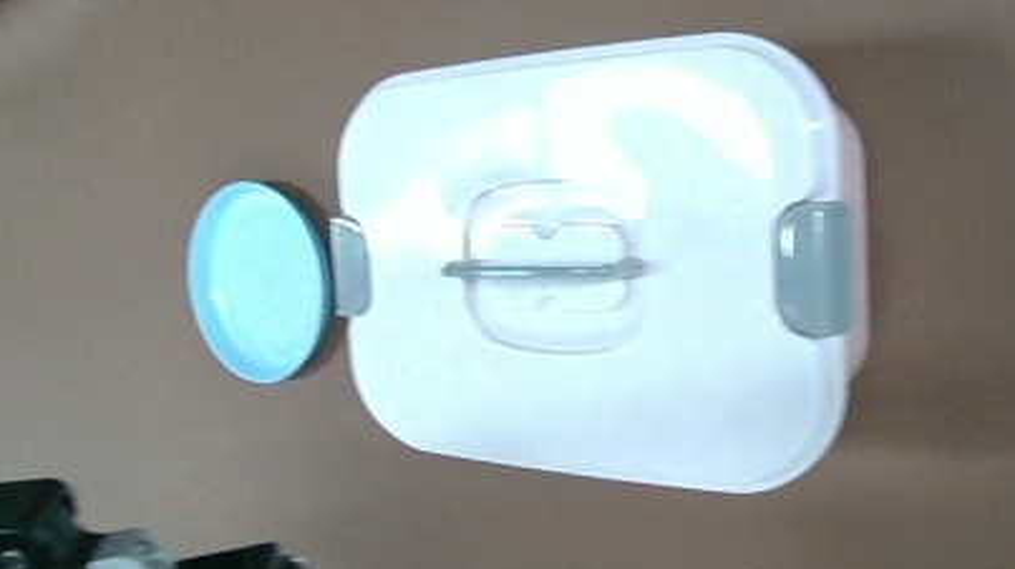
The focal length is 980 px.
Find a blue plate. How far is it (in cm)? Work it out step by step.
Pixel: (258, 258)
Endpoints: (259, 185), (259, 381)
Size in pixels = 381 − 185 = 196 px
Physical size ≈ 18.1 cm
Distance = focal length × physical size / size in pixels = 980 × 18.1 / 196 = 90.5 cm
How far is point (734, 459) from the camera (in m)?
0.502
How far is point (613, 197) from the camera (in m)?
0.524
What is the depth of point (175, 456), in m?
0.996
